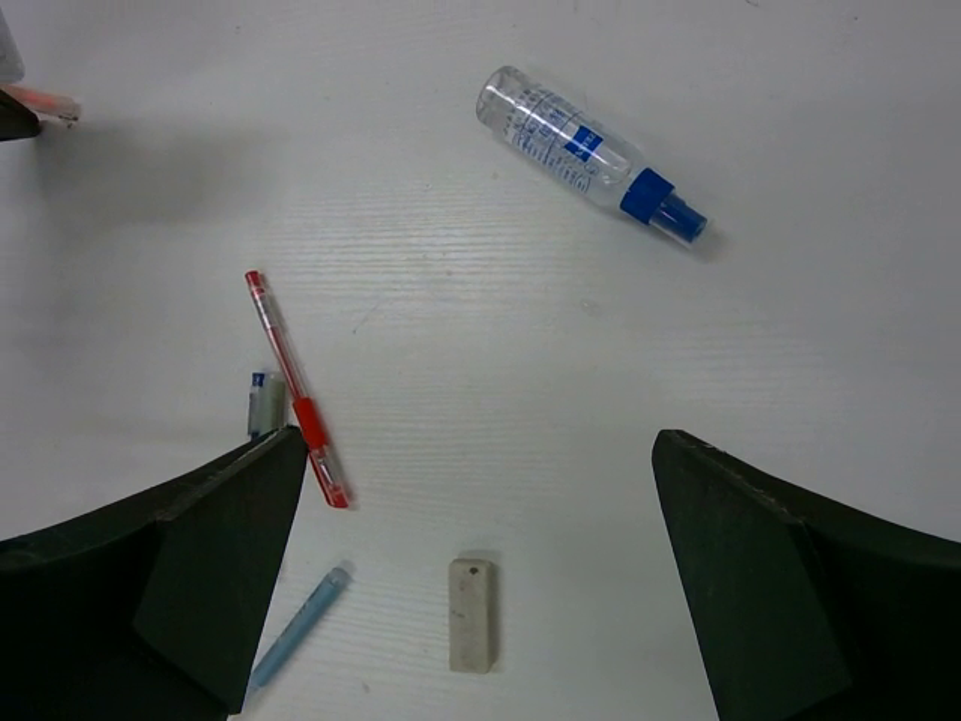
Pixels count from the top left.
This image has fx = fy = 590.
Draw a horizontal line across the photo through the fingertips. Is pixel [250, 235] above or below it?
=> In the photo, pixel [250, 235] is above the fingertips.
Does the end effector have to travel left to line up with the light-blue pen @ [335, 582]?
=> yes
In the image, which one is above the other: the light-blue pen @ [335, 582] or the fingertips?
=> The fingertips appear above the light-blue pen @ [335, 582] in the image.
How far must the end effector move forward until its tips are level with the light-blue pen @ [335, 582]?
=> Still 3.8 centimeters.
